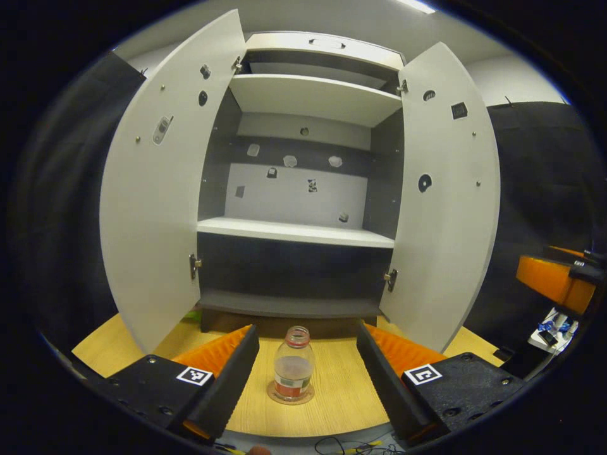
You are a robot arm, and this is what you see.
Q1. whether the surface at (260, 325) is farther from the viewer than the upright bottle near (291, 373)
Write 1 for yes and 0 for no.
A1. 1

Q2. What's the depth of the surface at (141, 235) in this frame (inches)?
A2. It's about 8.2 in away.

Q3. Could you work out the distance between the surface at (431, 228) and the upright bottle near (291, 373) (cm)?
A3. Best guess: 37.4 cm.

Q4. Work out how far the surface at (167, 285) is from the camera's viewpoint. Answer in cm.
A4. The depth is 27.4 cm.

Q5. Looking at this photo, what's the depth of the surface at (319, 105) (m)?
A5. 0.554 m, roughly.

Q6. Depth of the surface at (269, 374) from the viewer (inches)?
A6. I'd say 12.7 in.

